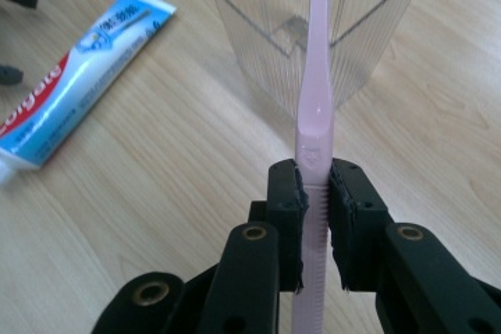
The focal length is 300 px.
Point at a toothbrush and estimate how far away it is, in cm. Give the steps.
Location: (315, 105)
Opposite edges: (297, 166), (330, 168)
Span in pixels = √((330 - 297)² + (168 - 166)²) = 33 px
True span ≈ 1.1 cm
Depth = focal length × true span / span in pixels = 300 × 1.1 / 33 = 10.0 cm
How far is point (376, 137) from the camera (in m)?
0.253
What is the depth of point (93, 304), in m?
0.221
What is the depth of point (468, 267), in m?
0.221
